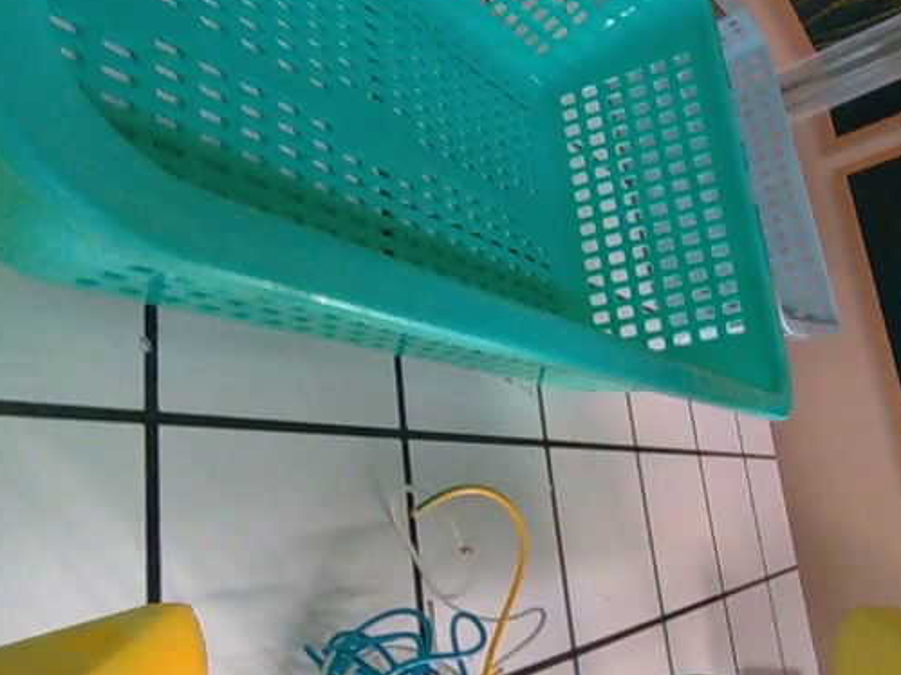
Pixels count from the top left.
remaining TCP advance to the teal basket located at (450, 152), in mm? Along where the gripper points, the separation between its tips and the teal basket located at (450, 152) is 285 millimetres.
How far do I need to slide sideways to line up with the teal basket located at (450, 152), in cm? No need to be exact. The lateral offset of the teal basket located at (450, 152) from the gripper fingertips is 3 centimetres to the left.
